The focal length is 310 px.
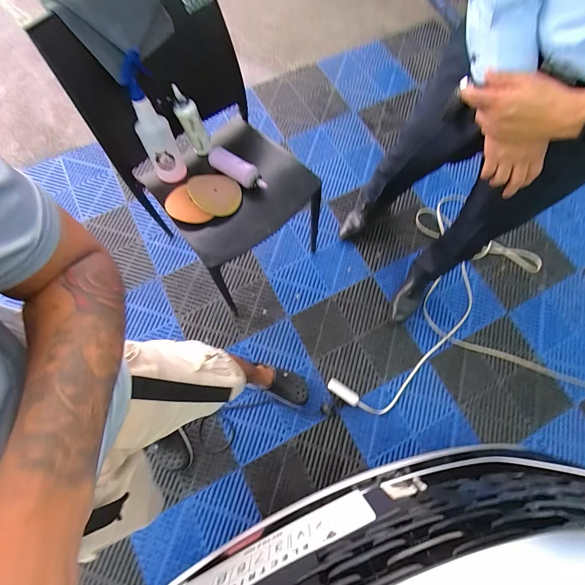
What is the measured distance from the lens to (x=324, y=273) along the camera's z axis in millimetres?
1360

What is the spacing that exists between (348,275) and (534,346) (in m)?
0.780

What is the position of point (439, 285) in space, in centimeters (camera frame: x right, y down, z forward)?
(60.9, -2.7, 130.4)

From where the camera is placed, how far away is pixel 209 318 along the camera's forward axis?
4.248 ft

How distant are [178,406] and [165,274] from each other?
36.82 inches

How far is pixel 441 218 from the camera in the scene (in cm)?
143.3

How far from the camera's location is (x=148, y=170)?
3.079ft

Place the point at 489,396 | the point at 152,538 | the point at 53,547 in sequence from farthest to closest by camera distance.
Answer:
the point at 489,396 → the point at 152,538 → the point at 53,547

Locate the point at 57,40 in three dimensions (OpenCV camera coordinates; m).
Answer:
(-0.509, -0.546, 0.681)

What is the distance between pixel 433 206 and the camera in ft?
4.736

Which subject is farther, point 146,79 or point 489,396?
point 489,396

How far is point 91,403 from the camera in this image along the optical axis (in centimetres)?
20.8

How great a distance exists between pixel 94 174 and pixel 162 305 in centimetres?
81.5

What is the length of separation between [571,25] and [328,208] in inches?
43.11

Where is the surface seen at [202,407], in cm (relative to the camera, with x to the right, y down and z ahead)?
(-17.5, 22.3, 60.9)

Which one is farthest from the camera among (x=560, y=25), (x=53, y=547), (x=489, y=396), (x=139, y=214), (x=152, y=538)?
(x=139, y=214)

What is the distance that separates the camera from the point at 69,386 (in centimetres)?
20.3

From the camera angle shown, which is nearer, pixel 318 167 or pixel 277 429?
pixel 277 429

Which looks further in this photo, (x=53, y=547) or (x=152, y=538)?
(x=152, y=538)

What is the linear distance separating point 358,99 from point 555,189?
1.402 meters

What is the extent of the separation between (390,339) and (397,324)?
69 mm

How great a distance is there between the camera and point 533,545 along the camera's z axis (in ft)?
1.167

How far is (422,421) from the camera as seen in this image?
116.0 cm
